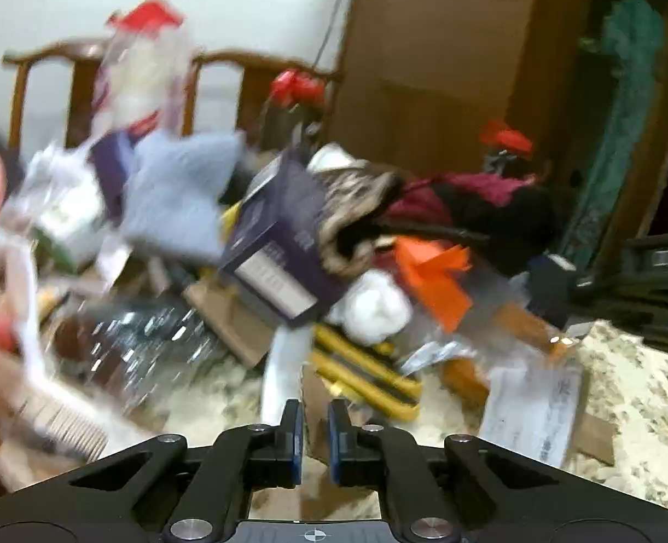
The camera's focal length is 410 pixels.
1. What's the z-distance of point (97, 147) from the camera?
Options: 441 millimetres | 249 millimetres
249 millimetres
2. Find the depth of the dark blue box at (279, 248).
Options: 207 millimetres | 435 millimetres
207 millimetres
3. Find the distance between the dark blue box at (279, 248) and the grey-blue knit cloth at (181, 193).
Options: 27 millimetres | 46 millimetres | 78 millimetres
78 millimetres
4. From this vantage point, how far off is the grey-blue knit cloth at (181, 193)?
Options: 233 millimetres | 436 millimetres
233 millimetres
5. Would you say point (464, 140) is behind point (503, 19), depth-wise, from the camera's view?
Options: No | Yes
Yes
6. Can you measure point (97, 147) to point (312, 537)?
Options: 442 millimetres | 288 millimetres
288 millimetres
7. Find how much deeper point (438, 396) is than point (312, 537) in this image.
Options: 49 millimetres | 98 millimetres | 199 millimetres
199 millimetres
